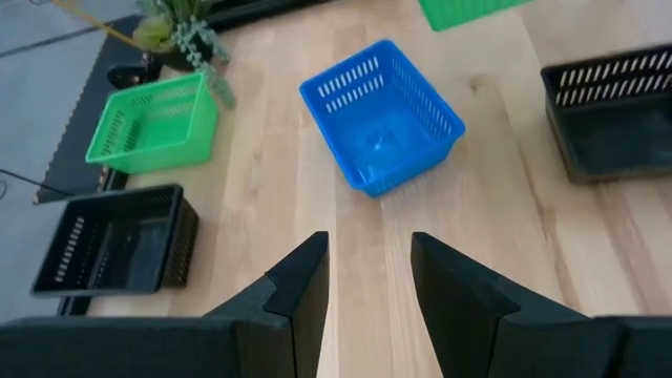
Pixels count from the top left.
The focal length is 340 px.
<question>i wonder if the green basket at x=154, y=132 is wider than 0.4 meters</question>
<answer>nope</answer>
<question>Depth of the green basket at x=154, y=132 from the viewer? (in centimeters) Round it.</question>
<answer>48</answer>
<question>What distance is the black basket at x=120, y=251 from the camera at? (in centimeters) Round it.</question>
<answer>40</answer>
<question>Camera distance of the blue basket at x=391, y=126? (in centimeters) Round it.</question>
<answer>38</answer>
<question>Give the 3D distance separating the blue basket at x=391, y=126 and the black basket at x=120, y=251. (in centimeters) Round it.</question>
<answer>35</answer>
